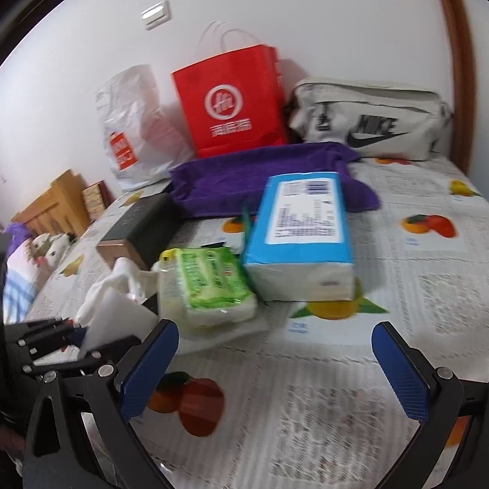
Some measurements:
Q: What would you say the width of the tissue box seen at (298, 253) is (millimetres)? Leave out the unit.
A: 87
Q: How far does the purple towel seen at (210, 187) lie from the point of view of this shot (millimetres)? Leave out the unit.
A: 433
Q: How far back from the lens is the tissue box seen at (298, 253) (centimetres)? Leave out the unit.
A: 18.4
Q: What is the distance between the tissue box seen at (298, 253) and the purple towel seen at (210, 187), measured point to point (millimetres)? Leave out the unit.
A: 318
